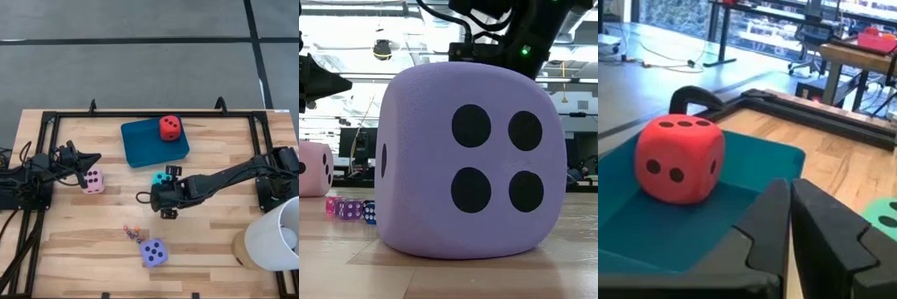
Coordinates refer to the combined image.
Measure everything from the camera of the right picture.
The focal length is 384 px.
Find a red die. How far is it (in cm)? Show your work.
Position in the image: (681, 157)
Edges: (675, 202), (682, 116)
Size in pixels = √((682 − 675)² + (202 − 116)²) = 86 px
Actual size ≈ 9.6 cm
Depth = focal length × actual size / size in pixels = 384 × 9.6 / 86 = 42.9 cm
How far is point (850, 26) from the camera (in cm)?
425.7
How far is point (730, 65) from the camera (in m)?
4.70
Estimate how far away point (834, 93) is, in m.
1.97
